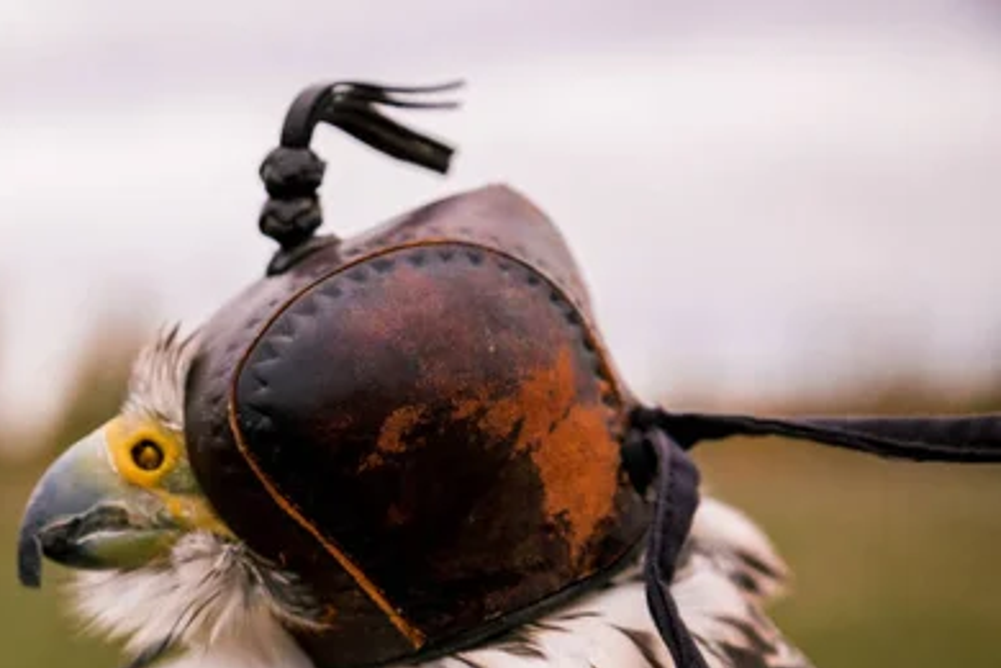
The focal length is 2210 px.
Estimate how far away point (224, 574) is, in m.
0.24
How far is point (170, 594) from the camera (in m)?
0.25
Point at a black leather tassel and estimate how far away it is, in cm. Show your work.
Pixel: (355, 122)
Edges: (257, 222), (460, 83)
Size in the image = sqrt((460 - 257)**2 + (222 - 83)**2) = 246 px
Actual size ~ 2.7 cm
Distance from the camera = focal length * actual size / size in the image = 2210 * 2.7 / 246 = 24.3 cm
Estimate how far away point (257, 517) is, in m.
0.23
